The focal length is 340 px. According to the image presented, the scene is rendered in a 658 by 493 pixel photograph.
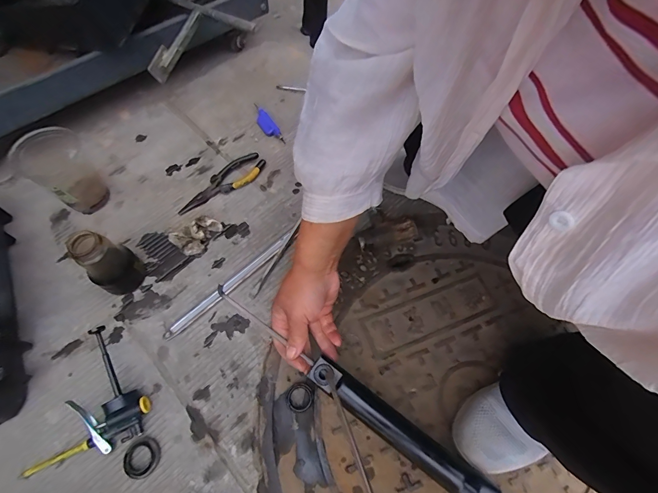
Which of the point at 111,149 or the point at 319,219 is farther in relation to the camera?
the point at 111,149

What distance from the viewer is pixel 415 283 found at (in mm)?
554

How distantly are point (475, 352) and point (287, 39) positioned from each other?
0.811 m

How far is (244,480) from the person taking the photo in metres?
0.417

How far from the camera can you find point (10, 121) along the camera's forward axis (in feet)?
1.807

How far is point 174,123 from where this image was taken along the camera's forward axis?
0.683 m

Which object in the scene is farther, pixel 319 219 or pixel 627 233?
pixel 319 219

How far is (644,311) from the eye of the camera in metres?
0.171

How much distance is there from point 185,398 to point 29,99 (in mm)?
545

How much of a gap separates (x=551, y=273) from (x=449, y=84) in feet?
0.460

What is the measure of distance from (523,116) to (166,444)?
51.4cm

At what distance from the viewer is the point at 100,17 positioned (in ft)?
1.859

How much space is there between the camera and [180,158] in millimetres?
648

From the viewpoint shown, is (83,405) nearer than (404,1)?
No

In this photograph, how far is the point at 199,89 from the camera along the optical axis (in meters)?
0.735

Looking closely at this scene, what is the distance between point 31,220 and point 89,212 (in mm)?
101

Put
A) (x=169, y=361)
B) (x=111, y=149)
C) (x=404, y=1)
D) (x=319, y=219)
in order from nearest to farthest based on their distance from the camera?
(x=404, y=1) < (x=319, y=219) < (x=169, y=361) < (x=111, y=149)

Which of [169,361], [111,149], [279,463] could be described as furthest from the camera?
[111,149]

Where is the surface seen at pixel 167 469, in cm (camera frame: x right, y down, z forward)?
(-19.9, 27.6, 42.0)

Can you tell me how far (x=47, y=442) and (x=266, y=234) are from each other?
0.397 meters

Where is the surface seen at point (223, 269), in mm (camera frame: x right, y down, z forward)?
(-169, 37, 543)

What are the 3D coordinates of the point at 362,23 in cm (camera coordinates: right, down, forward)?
(2.8, -18.3, 27.9)

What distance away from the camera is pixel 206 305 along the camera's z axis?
0.510 m
